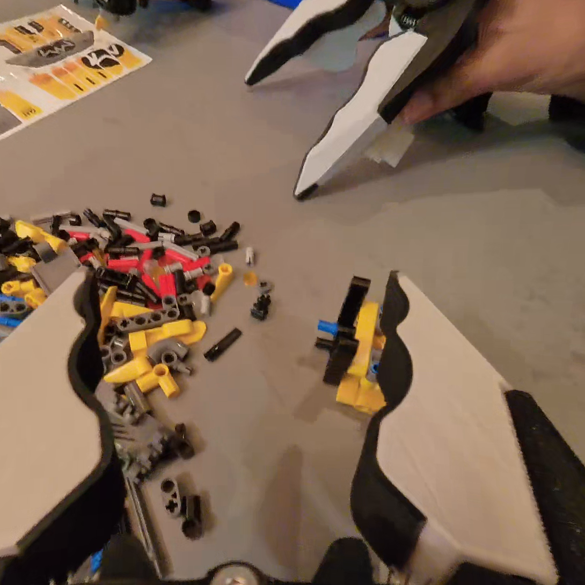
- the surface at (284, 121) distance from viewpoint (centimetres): 32
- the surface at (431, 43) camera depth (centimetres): 24
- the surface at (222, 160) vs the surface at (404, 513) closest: surface at (404, 513)
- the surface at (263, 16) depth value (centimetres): 41
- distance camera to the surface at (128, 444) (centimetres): 18
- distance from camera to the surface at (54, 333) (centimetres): 10
